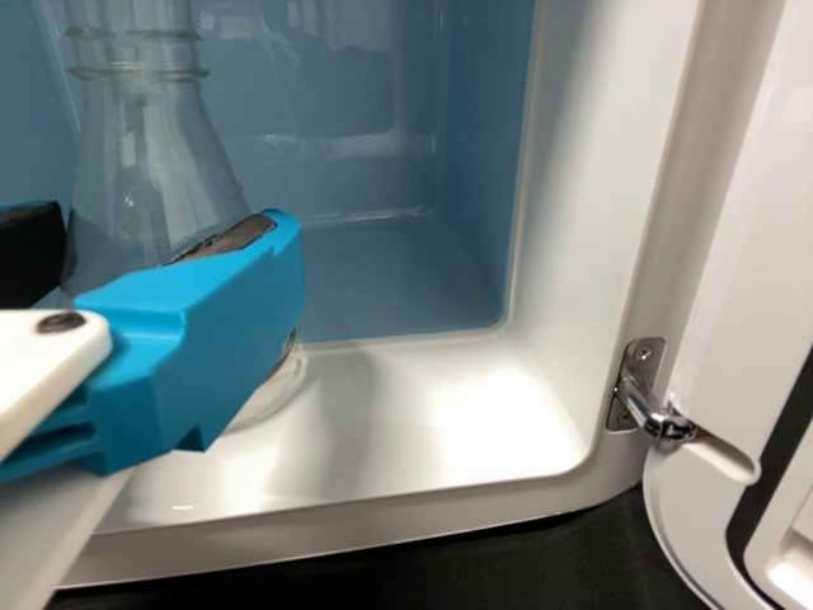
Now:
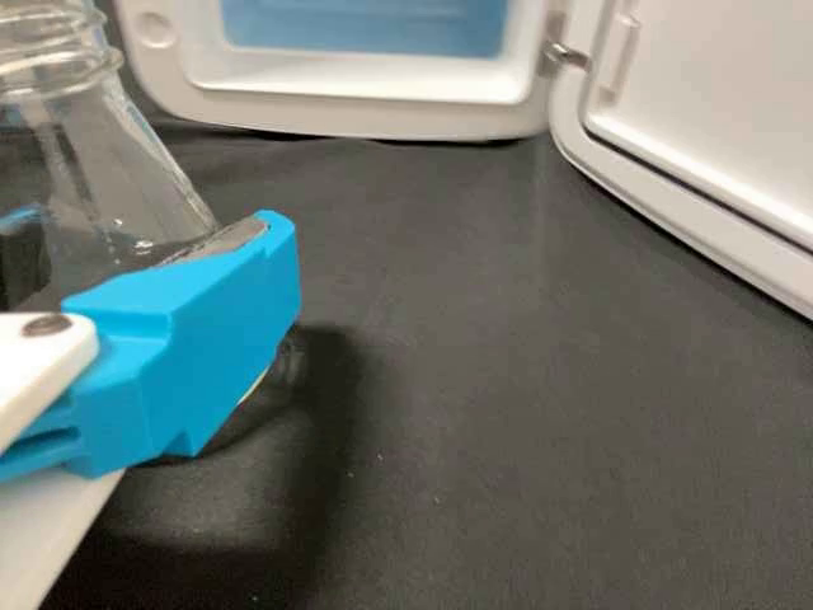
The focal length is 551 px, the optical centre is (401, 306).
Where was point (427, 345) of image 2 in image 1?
out of view
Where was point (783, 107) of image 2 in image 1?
out of view
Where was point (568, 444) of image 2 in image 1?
out of view
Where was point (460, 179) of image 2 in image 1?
out of view
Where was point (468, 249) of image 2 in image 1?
out of view
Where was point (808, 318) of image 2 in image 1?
out of view
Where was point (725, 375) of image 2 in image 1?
out of view
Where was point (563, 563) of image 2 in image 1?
out of view
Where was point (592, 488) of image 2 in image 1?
out of view
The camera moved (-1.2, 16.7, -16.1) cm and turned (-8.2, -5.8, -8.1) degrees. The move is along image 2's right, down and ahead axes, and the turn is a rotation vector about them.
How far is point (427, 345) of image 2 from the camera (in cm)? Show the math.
In image 1: out of view, so can't triangulate
Depth by eye ~ 21.2 cm
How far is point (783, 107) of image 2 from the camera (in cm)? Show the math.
In image 1: out of view, so can't triangulate
Depth by eye ~ 22.4 cm
